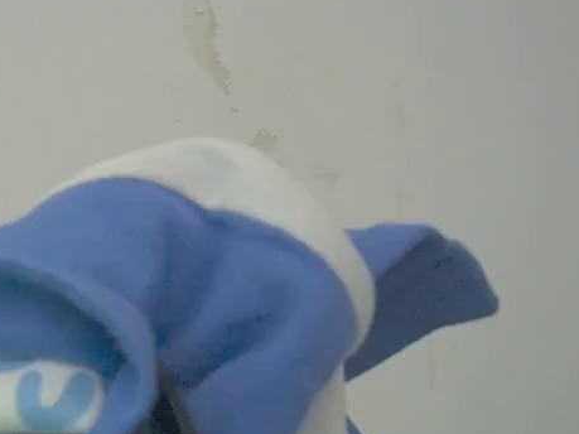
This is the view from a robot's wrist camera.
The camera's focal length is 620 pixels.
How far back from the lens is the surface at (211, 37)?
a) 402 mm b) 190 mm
a

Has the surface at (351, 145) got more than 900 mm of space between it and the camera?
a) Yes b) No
b

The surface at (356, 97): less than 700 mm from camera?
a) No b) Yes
b

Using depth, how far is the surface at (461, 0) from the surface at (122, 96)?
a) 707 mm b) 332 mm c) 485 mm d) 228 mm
d

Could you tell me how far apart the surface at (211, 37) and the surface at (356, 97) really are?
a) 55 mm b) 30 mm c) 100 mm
c

